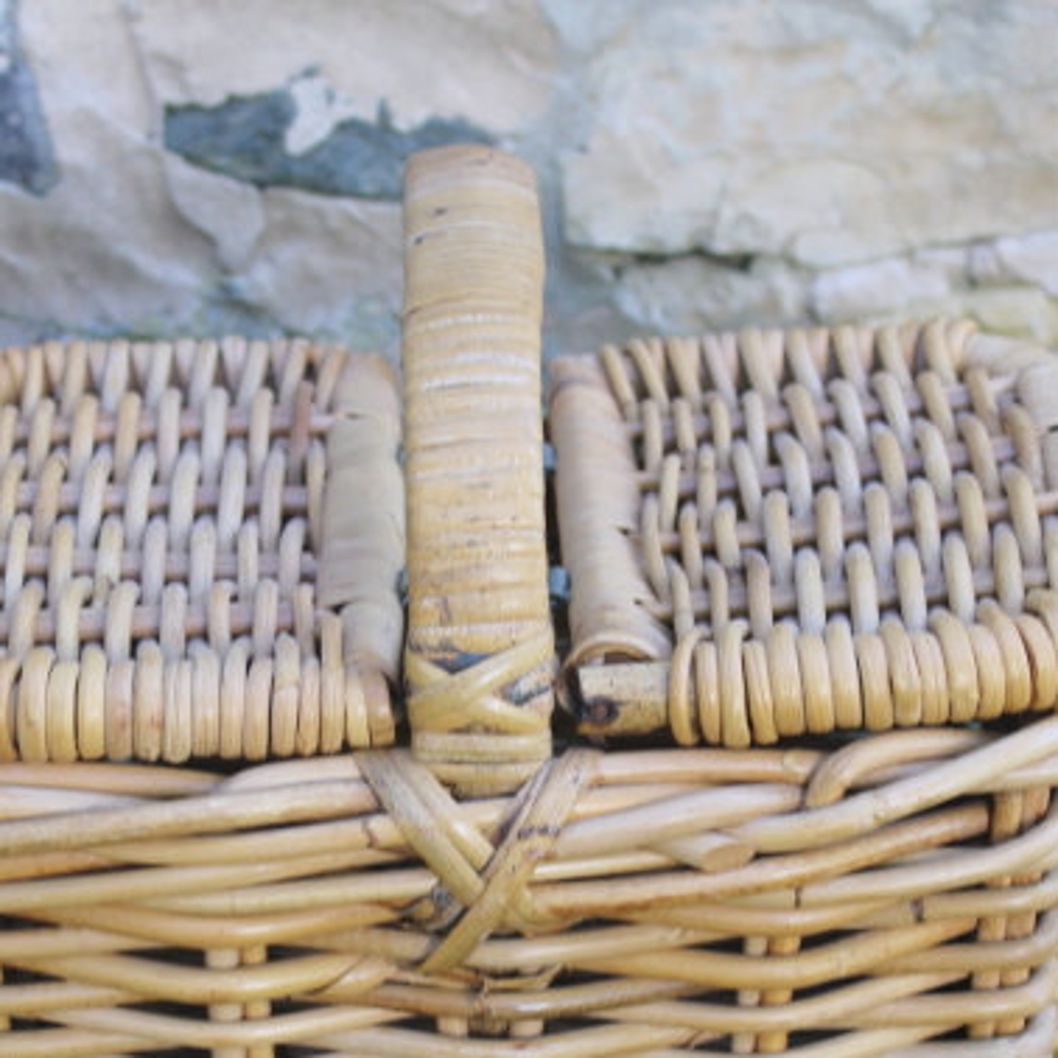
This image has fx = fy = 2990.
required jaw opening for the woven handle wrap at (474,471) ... 0.038 m.
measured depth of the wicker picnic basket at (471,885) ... 0.854 m.
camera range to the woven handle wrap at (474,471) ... 0.828 m.
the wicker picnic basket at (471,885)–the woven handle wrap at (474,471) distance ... 0.119 m.
